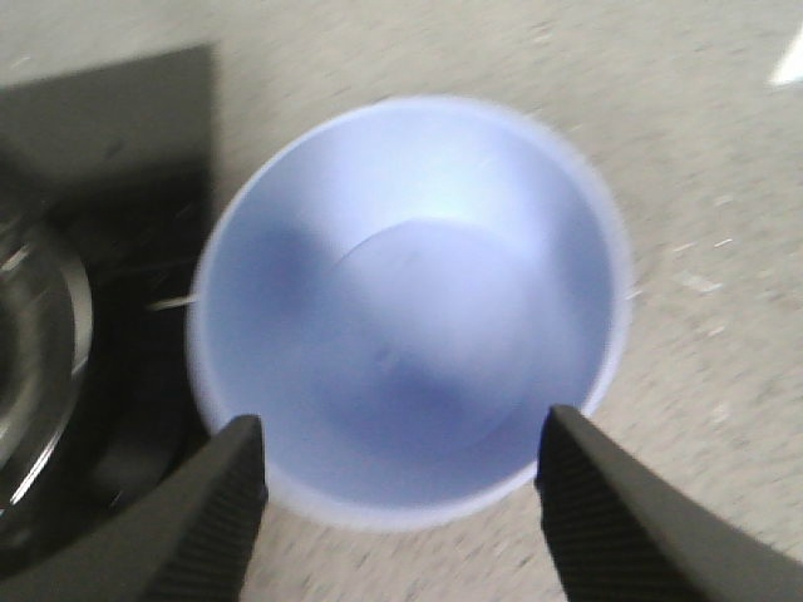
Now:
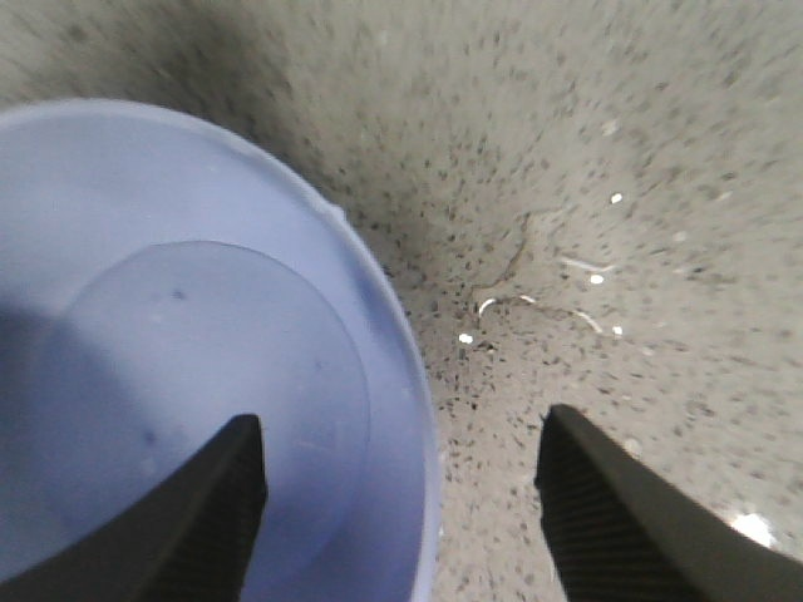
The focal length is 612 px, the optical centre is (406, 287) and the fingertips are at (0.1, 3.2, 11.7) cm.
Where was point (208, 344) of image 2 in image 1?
[431, 291]
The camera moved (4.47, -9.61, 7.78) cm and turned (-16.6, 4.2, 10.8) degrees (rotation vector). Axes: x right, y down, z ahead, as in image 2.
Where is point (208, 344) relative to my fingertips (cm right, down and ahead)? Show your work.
Match in image 1: (431, 291)
Lens distortion: small
With the camera's turn undone = (431, 291) rotated by (16.6, -4.2, -10.8) degrees = (369, 109)
Shift in y = 109 - 344 = -235 px
Pixels from centre = 109 - 287 = -178 px
Depth = (focal length · move down - pixels from centre · move ahead) / shift = (612 · (-9.61) - (-178) · 7.78) / (-235) = (-5881.32 - (-1384.84)) / (-235) = -4496.48 / (-235) = 19.1 cm
Right of the camera = (x - centre x) · depth / focal length = (208 - 406) · 19.1 / 612 = -6.2 cm
Down from the camera = (y - centre y) · depth / focal length = (344 - 287) · 19.1 / 612 = 1.8 cm
From the fingertips = (right, down, depth) - fingertips = (-6.2, 1.8, 19.1) - (0.1, 3.2, 11.7) = (-6.3, -1.4, 7.4) cm
Between the fingers? no
